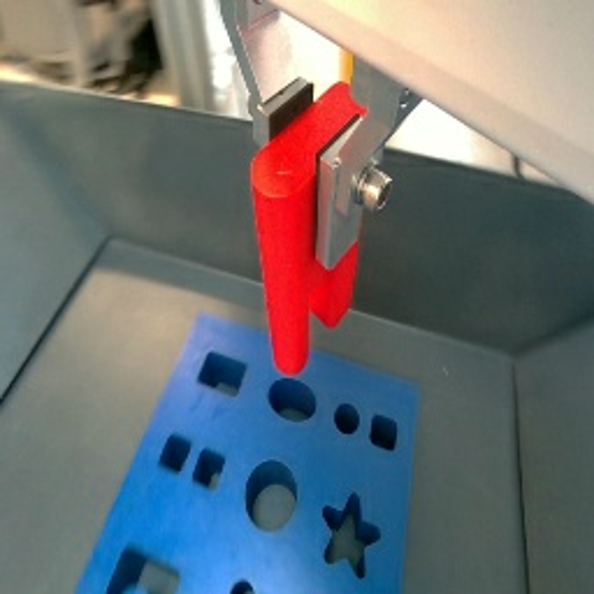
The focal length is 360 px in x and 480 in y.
Compared with the spot at <230, 221>, is the spot at <179, 418> farther from the camera? (Y/N)
=> N.
Depth to the spot at <467, 80>, please.
=> Approximately 6.4 centimeters.
distance from the spot at <80, 337> to the spot at <467, 80>?
=> Approximately 47.0 centimeters.
What's the distance to the spot at <80, 337> from the camera position?
=> Approximately 43.2 centimeters.
How far from the camera would you say the spot at <96, 323> is?
=> Approximately 44.2 centimeters.
What's the camera depth reading for the spot at <168, 326>?
=> Approximately 43.7 centimeters.
I need the actual distance from the spot at <96, 323> to the spot at <230, 221>, not the on-screen one.
=> Approximately 19.1 centimeters.
What's the range from the camera to the spot at <179, 128>?
=> Approximately 38.6 centimeters.
